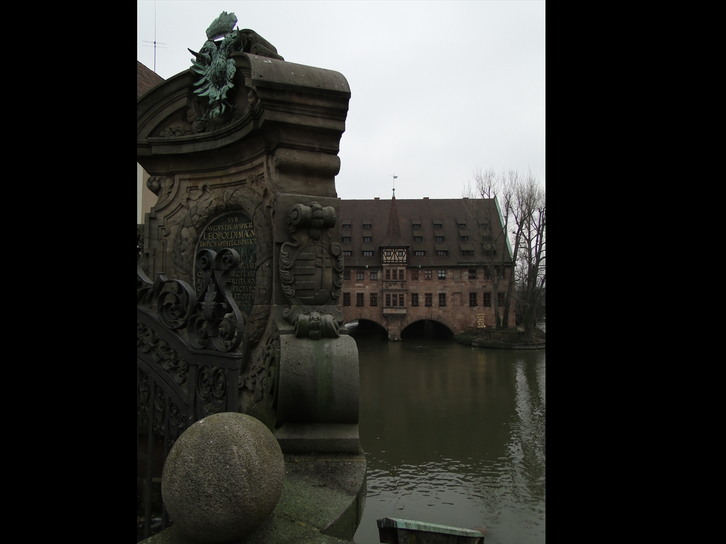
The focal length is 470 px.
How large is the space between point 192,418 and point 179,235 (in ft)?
9.72

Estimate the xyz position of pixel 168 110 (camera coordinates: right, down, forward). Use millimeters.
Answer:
(-2208, -1842, 5251)

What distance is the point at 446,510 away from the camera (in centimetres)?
672

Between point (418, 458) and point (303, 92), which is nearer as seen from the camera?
point (303, 92)

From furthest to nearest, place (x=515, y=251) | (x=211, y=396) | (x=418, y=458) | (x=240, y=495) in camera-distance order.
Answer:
(x=515, y=251), (x=418, y=458), (x=211, y=396), (x=240, y=495)

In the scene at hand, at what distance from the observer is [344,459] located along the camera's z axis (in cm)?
349

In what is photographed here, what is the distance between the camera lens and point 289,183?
4278 millimetres

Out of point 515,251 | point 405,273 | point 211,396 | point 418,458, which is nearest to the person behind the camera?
point 211,396

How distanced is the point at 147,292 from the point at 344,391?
163 centimetres

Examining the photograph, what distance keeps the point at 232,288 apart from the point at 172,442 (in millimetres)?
2074

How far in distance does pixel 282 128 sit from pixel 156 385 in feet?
7.78

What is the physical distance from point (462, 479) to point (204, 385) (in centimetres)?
643

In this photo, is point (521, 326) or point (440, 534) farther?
point (521, 326)

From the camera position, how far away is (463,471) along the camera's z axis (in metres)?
8.26

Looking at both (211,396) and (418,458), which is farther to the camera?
(418,458)

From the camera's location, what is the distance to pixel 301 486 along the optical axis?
9.65 feet

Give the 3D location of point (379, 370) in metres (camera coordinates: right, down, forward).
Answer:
(0.69, 4.20, 20.12)

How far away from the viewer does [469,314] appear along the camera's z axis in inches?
1395

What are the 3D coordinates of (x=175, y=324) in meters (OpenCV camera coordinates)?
(-1.13, 0.32, 2.79)

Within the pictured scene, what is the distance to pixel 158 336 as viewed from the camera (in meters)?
2.87

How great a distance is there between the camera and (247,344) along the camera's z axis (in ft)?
14.5

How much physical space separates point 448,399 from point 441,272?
23.1 metres

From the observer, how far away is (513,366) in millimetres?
21190
